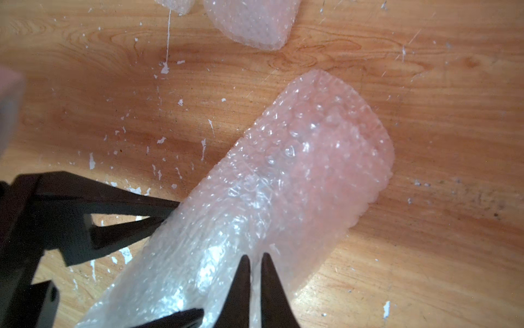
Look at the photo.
The distance separating the bubble wrap @ <255, 23> from the fingertips is 167 mm.
